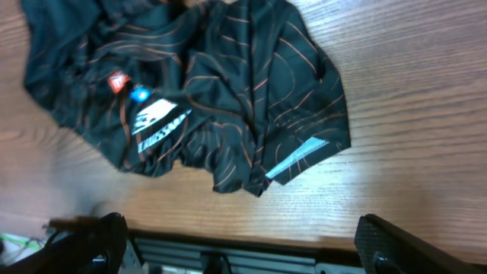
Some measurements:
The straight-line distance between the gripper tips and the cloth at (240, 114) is 7.1 inches.
